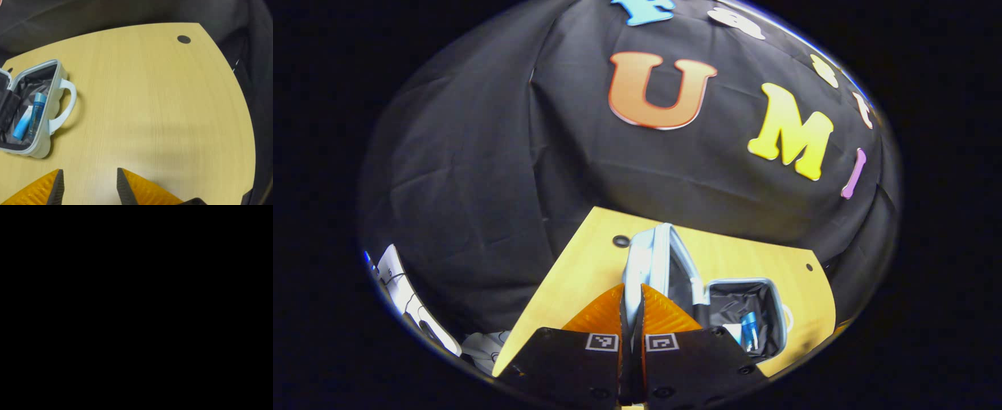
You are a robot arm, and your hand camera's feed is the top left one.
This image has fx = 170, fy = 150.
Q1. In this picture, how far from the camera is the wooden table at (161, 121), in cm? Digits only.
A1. 37

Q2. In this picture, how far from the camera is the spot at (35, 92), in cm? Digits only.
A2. 49

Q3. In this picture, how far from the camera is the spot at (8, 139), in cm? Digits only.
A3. 39

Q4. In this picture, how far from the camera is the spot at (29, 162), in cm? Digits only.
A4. 34

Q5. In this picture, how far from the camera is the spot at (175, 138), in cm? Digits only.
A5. 34

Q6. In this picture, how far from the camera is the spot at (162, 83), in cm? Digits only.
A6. 43

